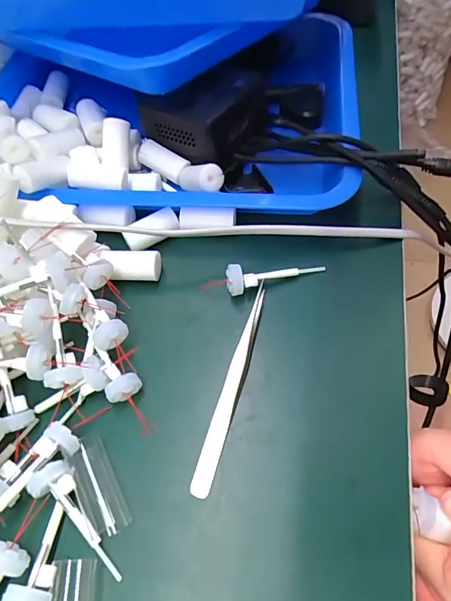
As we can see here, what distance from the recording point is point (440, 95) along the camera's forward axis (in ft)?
5.18

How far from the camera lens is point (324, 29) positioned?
41.3 cm

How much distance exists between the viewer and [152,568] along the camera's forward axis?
0.686 feet

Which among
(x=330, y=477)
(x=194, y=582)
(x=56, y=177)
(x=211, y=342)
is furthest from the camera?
(x=56, y=177)

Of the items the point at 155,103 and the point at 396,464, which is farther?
the point at 155,103

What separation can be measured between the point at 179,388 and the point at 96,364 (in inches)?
2.03

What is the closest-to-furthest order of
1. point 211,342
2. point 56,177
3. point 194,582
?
point 194,582 → point 211,342 → point 56,177

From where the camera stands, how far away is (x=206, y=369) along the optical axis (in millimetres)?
267

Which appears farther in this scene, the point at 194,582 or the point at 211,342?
the point at 211,342

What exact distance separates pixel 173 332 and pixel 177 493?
99mm

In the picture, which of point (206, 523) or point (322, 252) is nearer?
point (206, 523)

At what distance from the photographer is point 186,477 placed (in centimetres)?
22.9

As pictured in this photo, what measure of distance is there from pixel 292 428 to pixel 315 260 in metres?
0.12

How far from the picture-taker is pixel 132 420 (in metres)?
0.24

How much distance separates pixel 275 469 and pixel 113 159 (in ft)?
0.81

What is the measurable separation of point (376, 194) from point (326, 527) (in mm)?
225

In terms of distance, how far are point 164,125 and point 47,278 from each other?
0.16 meters

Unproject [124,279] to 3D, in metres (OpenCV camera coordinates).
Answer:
(-0.070, -0.015, 0.297)

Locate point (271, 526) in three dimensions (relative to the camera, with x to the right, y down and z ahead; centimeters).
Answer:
(2.3, 11.6, 21.9)

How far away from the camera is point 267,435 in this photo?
0.24 m

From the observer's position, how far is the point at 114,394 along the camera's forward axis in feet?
0.80

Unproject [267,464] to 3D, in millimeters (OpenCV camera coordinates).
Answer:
(23, 90, 235)

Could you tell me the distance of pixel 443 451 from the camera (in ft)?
0.78
